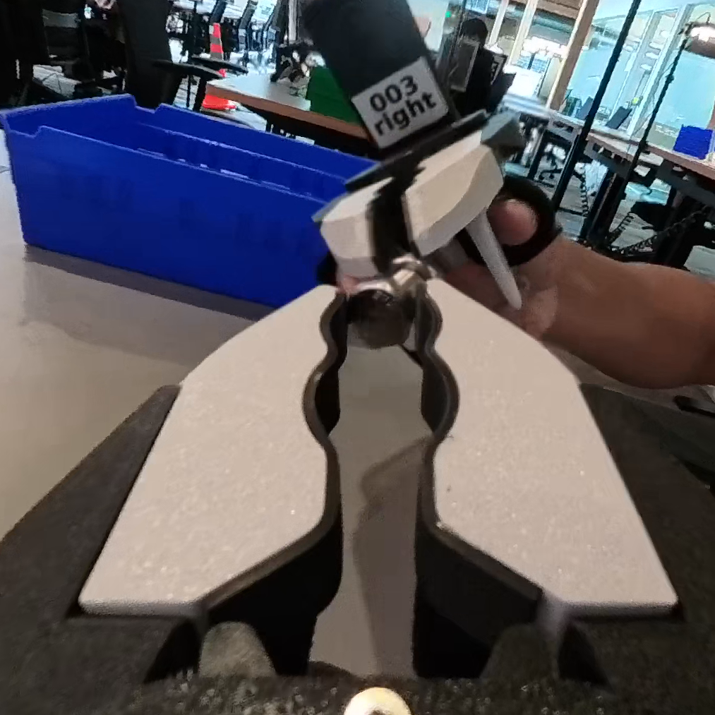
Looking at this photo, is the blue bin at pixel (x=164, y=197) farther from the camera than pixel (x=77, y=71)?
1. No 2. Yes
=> 1.
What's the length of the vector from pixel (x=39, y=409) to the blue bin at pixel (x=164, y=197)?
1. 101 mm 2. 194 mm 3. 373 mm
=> 2.
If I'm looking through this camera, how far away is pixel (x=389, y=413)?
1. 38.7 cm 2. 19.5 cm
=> 1.
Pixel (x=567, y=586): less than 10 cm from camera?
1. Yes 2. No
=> 1.
